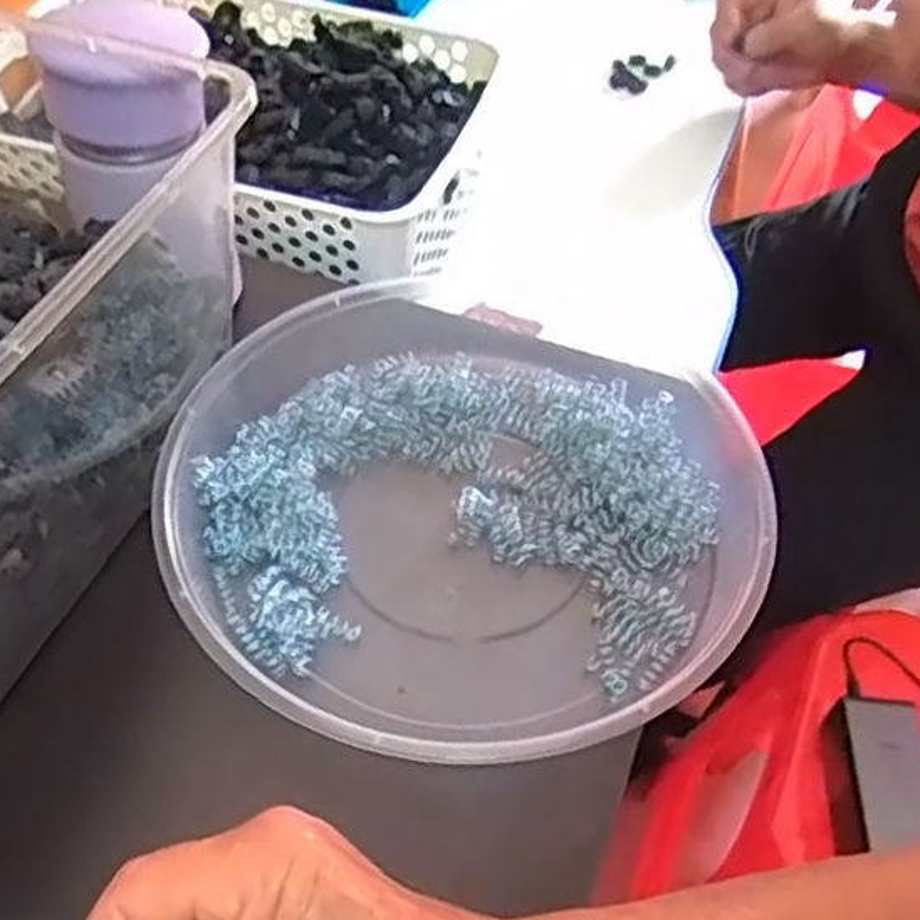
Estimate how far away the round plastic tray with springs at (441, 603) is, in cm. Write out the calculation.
Edge pixels: (150, 521), (773, 521)
Real span ≈ 26.2 cm
Span in pixels = 773 - 150 = 623 px
Focal length ≈ 990 px
Distance from the camera = focal length × real span / span in pixels = 990 × 26.2 / 623 = 41.6 cm
